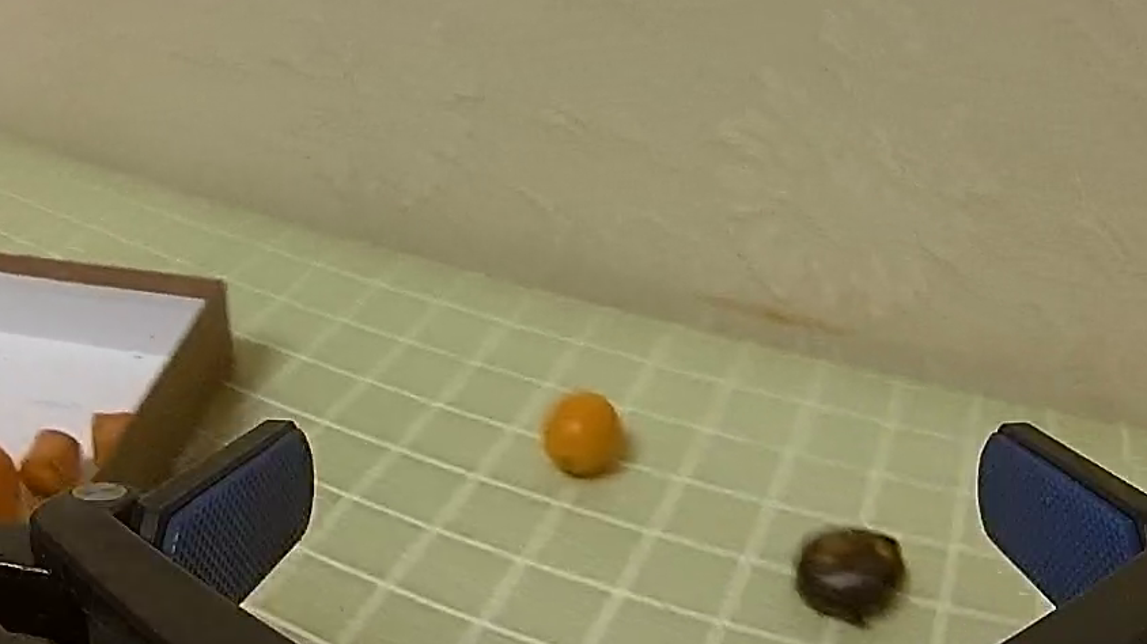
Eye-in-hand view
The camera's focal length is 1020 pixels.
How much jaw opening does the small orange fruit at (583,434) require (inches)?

approximately 1.4 inches

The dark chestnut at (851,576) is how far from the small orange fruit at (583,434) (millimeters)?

approximately 120 millimeters

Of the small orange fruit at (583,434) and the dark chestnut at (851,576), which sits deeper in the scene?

the small orange fruit

